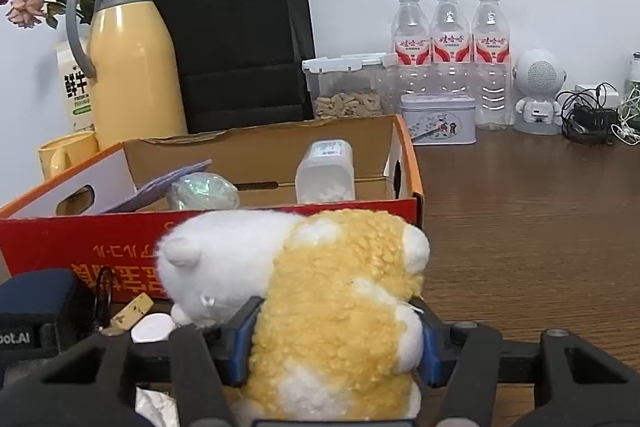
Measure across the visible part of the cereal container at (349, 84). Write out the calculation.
Real size ≈ 12.2 cm
Edge pixels: (308, 90), (394, 82)
Size in the image = √((394 - 308)² + (90 - 82)²) = 86 px
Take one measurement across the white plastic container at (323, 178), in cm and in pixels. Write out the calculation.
Real size ≈ 4.2 cm
Edge pixels: (296, 172), (353, 170)
Size in the image = √((353 - 296)² + (172 - 170)²) = 57 px
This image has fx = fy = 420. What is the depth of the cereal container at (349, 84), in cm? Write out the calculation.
Depth = focal length × real size / size in the image = 420 × 12.2 / 86 = 59.6 cm
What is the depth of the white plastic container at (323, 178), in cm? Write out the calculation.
Depth = focal length × real size / size in the image = 420 × 4.2 / 57 = 30.9 cm
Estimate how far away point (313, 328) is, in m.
0.107
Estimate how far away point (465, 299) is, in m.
0.249
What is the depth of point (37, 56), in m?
0.786
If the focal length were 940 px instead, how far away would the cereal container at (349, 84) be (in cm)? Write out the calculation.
Depth = focal length × real size / size in the image = 940 × 12.2 / 86 = 133.3 cm
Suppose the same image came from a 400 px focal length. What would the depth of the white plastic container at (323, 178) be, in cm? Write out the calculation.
Depth = focal length × real size / size in the image = 400 × 4.2 / 57 = 29.5 cm
